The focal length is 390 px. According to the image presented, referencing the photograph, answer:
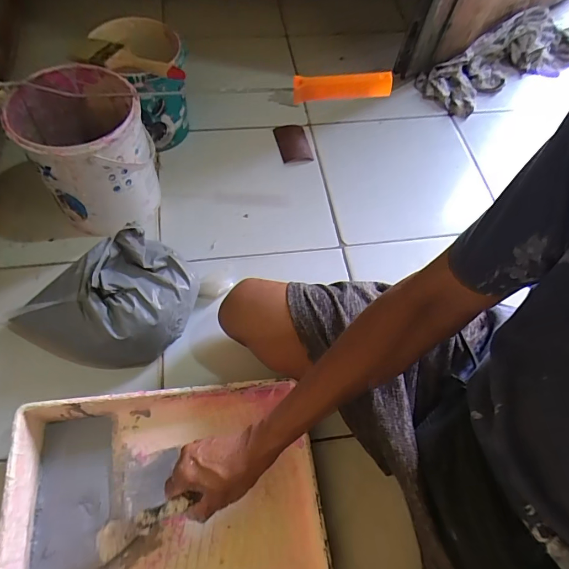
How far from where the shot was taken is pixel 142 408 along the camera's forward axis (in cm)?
51.4

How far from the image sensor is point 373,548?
1.632ft

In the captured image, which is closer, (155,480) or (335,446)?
(155,480)

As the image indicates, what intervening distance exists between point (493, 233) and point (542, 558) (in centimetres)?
24.9

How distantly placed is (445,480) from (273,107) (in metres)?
0.801

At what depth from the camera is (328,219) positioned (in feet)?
2.464

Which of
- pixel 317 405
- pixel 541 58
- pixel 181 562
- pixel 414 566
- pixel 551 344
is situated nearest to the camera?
pixel 551 344

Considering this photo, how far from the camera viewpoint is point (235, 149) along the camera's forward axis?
89.1cm

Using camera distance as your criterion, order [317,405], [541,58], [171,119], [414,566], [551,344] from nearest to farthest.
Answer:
[551,344] < [317,405] < [414,566] < [171,119] < [541,58]

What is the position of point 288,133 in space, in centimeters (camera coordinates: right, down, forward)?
(0.7, -31.6, 84.4)

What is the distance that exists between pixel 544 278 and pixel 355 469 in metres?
0.376

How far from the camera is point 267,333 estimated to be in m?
0.502

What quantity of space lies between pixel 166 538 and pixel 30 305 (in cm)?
37.4

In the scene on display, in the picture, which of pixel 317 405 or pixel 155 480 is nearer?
pixel 317 405

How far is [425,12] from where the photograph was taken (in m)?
0.829

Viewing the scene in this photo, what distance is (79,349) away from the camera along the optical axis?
1.793 feet

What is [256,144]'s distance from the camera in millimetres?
895

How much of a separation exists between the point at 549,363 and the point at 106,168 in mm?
575

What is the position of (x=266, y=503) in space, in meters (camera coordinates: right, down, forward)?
(-0.023, 0.279, 0.476)

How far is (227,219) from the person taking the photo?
2.375 ft

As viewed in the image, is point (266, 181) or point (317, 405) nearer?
point (317, 405)

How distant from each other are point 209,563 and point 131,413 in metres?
0.210

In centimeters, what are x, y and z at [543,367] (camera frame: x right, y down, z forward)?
(19.8, 6.4, 29.9)
